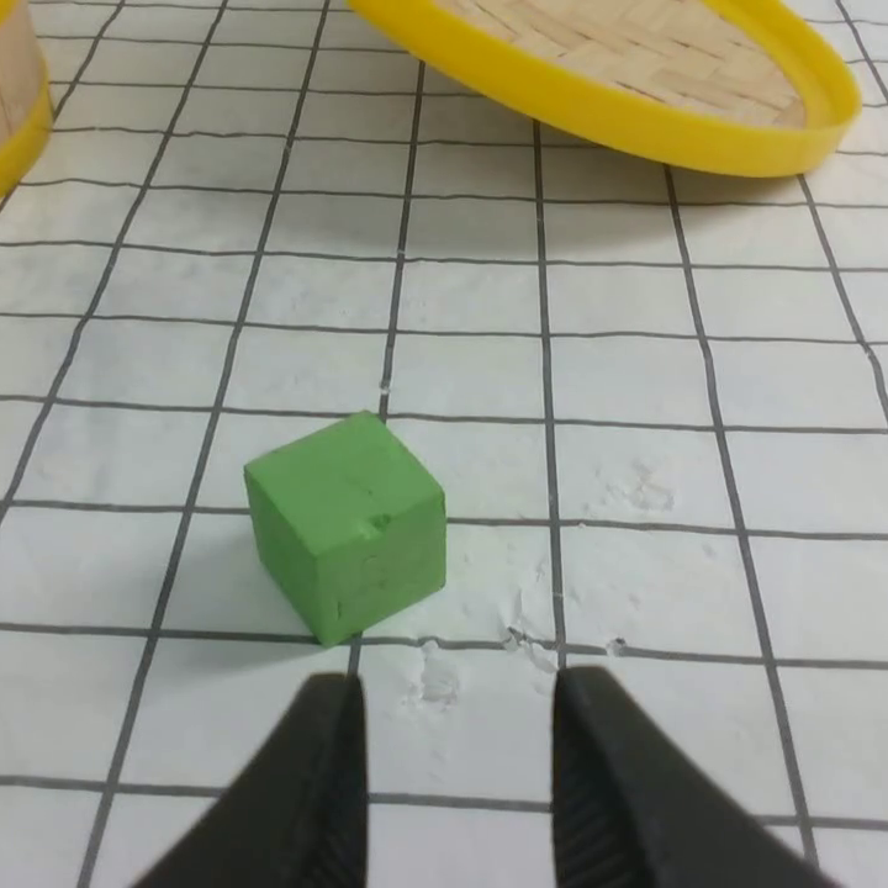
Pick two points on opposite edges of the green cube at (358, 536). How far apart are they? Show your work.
Actual size ~ 4.7 cm
Edges: (302, 437), (400, 611)
Apparent size = sqrt((400 - 302)**2 + (611 - 437)**2) = 200 px
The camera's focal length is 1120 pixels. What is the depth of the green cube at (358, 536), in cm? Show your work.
Depth = focal length * actual size / apparent size = 1120 * 4.7 / 200 = 26.3 cm
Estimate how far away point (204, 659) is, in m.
0.26
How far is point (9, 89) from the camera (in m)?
0.40
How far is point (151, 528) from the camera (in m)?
0.29
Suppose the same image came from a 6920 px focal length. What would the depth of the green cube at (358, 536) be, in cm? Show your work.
Depth = focal length * actual size / apparent size = 6920 * 4.7 / 200 = 162.6 cm
